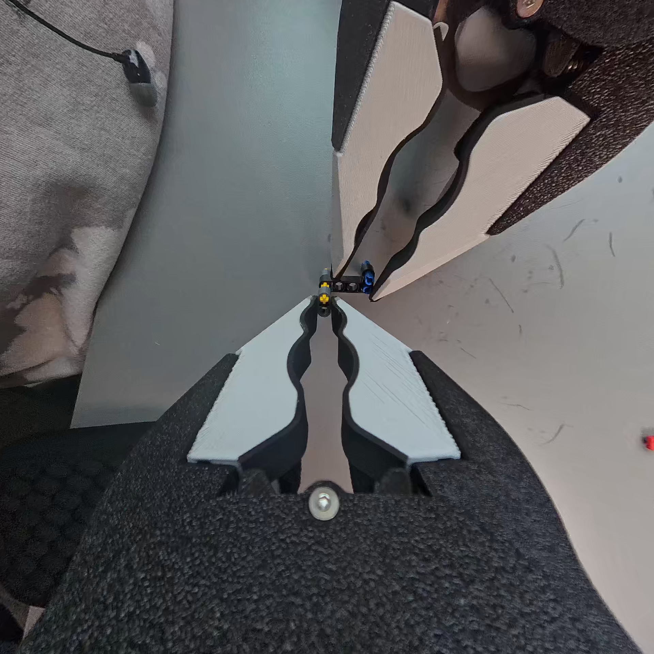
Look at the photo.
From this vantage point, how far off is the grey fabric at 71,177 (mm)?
136 millimetres

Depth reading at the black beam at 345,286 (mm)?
158 millimetres

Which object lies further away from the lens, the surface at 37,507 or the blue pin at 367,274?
the surface at 37,507

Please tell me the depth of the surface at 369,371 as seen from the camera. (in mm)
88 millimetres

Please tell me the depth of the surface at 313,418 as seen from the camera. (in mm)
190 millimetres

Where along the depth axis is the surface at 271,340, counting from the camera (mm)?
102 millimetres

